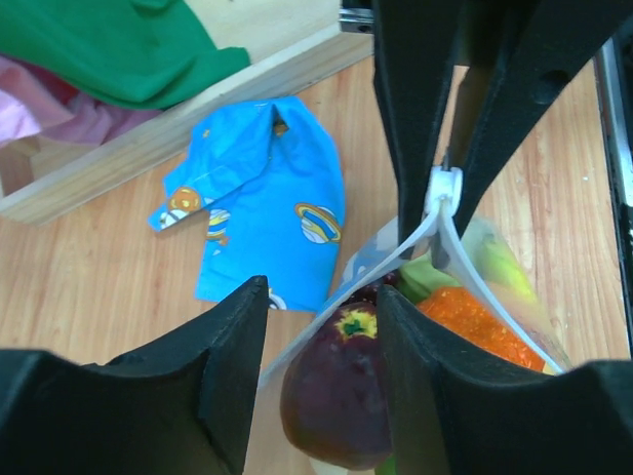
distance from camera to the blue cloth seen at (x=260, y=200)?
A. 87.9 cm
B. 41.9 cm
B.
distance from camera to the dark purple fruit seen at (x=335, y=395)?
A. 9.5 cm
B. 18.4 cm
B.
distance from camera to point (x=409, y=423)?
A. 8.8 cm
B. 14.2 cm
A.
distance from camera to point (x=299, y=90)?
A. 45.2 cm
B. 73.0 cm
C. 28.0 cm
A.
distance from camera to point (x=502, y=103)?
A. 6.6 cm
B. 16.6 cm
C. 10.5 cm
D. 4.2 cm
C.
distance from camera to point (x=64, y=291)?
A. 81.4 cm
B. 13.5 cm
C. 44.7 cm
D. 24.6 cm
C.
